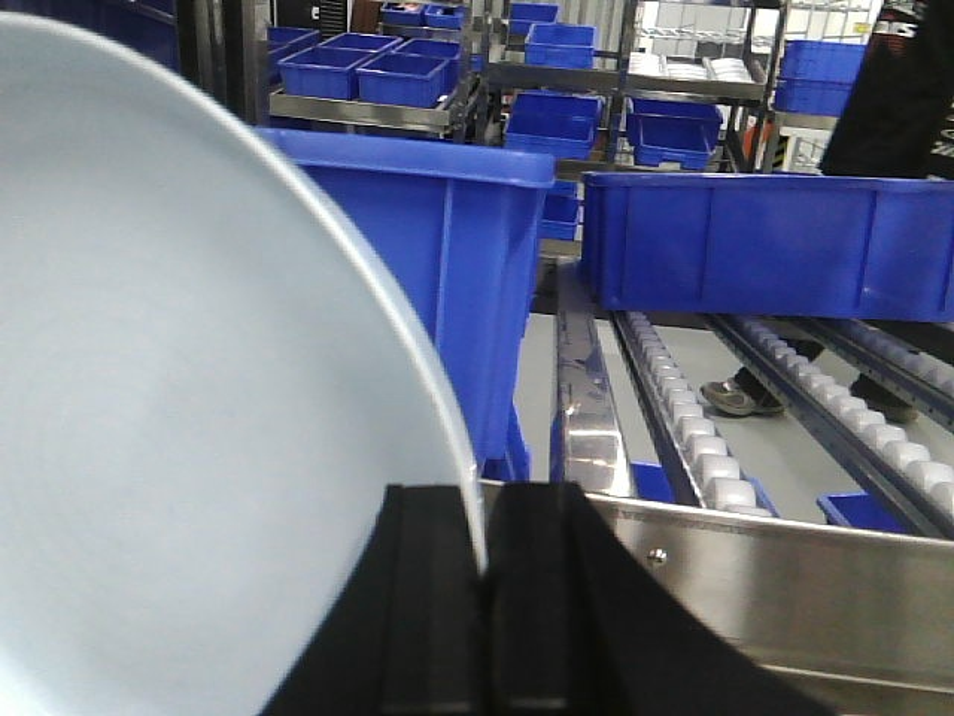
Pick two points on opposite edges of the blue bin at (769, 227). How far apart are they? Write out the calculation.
True size: about 17.7 cm
Opposite edges: (766, 313), (771, 176)
Apparent size = sqrt((771 - 766)^2 + (313 - 176)^2) = 137 px
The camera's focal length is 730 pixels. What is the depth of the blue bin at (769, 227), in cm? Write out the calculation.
Depth = focal length * true size / apparent size = 730 * 17.7 / 137 = 94.3 cm
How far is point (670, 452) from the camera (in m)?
0.522
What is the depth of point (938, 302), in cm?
90.6
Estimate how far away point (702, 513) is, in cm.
33.3
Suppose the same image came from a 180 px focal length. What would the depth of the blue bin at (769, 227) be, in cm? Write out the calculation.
Depth = focal length * true size / apparent size = 180 * 17.7 / 137 = 23.3 cm
